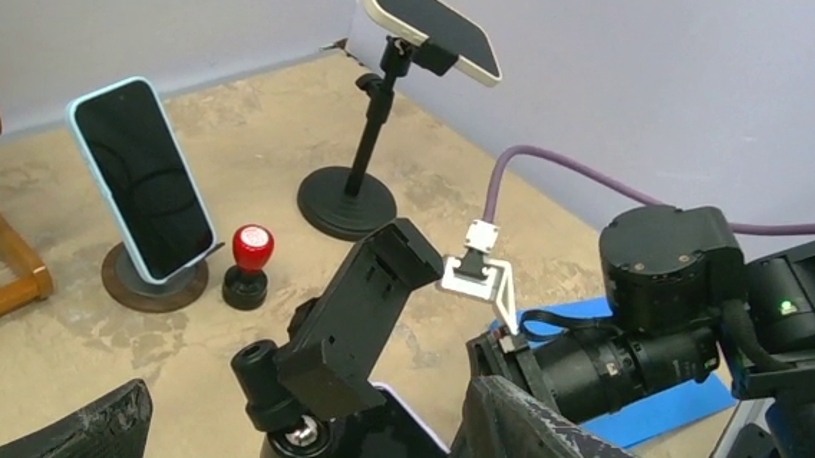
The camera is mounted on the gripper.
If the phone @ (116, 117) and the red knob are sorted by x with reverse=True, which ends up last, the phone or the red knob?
The phone.
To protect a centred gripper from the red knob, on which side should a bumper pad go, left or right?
Left.
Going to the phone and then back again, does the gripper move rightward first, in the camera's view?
No.
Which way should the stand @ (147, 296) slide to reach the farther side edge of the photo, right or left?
Right.
